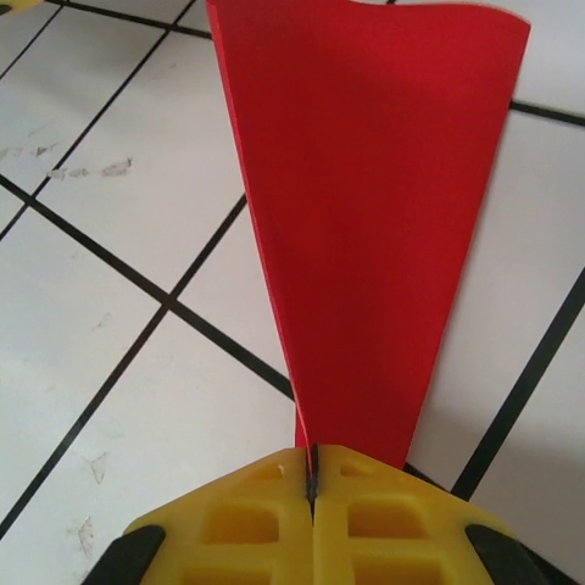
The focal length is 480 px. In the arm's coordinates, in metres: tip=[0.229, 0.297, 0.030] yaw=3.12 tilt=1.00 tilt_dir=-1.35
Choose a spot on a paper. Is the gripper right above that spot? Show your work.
Paper: at (371, 219)
Spot straight below the gripper: (347, 487)
Error right in the picture: about 0.014 m
Error up in the picture: about 0.065 m
Picture right, in the arm's axes = (cos(yaw), sin(yaw)) = (cos(3.12), sin(3.12)) = (-1.000, 0.022)
Picture up, in the arm's axes = (-sin(yaw), cos(yaw)) = (-0.022, -1.000)
Move = error right * picture right + error up * picture up = 0.014 * (-1.000, 0.022) + 0.065 * (-0.022, -1.000) = (-0.015, -0.065) m
Target = tip + move = (0.229, 0.297) + (-0.015, -0.065) = (0.214, 0.232) m
Length of the move = sqrt((-0.015)^2 + (-0.065)^2) = 0.067 m
Lined up (within 0.02 m)? 0.067 >= 0.02, so no
